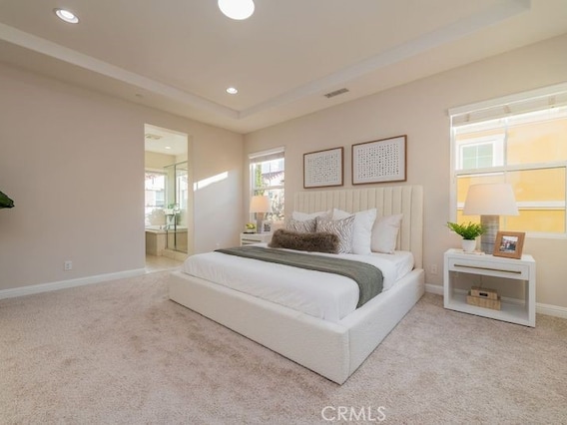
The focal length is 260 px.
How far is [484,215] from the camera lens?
2736 mm

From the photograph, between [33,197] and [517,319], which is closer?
[517,319]

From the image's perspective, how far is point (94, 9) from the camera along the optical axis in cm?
229

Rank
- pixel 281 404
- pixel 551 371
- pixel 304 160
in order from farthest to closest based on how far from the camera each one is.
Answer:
pixel 304 160, pixel 551 371, pixel 281 404

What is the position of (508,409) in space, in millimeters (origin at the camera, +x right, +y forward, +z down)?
(1167, 1388, 1023)

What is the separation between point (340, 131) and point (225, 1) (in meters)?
2.39

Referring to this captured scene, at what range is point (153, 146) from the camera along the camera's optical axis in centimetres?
656

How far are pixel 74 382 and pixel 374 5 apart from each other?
354cm

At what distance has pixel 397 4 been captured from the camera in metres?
2.28

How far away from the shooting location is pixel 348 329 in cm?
159

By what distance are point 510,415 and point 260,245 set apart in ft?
8.51

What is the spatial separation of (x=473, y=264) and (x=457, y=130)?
159 cm

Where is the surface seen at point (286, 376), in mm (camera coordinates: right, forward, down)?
(21, 1636, 1018)

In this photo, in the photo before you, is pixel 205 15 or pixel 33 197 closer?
pixel 205 15

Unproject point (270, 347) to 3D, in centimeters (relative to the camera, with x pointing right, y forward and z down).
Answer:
(-10, 192, 99)

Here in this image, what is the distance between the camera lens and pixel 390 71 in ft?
10.1

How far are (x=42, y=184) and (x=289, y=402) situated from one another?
3.72m

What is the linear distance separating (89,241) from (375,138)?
4210 millimetres

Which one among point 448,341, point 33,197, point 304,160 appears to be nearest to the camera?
point 448,341

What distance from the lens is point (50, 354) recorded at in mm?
1842

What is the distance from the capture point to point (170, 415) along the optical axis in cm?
132

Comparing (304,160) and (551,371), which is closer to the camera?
(551,371)

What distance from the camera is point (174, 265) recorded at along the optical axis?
190 inches
